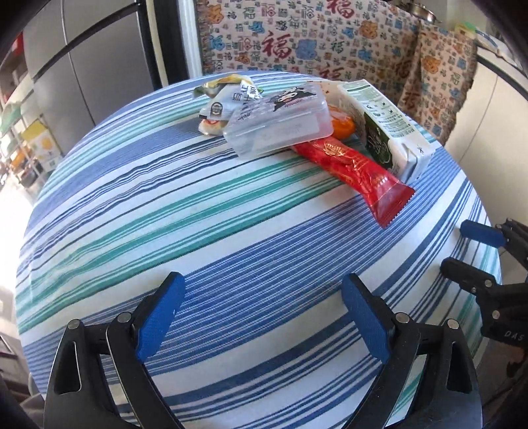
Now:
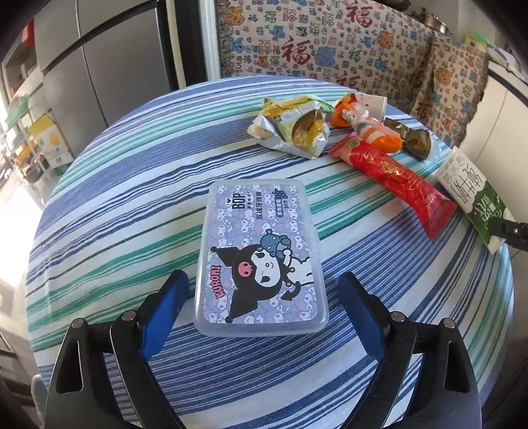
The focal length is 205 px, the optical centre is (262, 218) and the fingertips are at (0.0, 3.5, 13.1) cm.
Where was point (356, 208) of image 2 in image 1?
[292, 196]
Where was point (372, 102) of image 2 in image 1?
[332, 88]
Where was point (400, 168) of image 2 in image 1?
[344, 149]
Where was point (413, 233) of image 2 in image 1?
[361, 223]
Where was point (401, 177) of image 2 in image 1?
[345, 158]
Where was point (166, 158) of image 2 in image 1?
[127, 160]
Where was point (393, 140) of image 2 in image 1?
[343, 124]
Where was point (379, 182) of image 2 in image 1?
[324, 167]
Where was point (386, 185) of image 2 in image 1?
[332, 171]
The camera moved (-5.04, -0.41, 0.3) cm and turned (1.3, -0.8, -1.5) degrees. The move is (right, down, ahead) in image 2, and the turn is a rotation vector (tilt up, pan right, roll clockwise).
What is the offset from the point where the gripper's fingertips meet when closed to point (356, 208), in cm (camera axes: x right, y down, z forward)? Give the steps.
Same point in image 1: (292, 196)
Lens distortion: too large to triangulate
Estimated depth ~ 15.1 cm
Right of the camera ~ 7.5 cm
Down from the camera ~ -0.8 cm
Offset = (right, down, depth) - fingertips = (7.5, -0.8, 15.1) - (0.0, 3.5, 13.1) = (7.5, -4.3, 2.0) cm
Between the fingers? no
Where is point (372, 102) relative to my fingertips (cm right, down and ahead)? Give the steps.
Same point in image 1: (332, 88)
Lens distortion: too large to triangulate
Estimated depth ~ 21.9 cm
Right of the camera ~ 15.1 cm
Down from the camera ~ -16.1 cm
Offset = (right, down, depth) - fingertips = (15.1, -16.1, 21.9) - (0.0, 3.5, 13.1) = (15.1, -19.6, 8.8) cm
Between the fingers? no
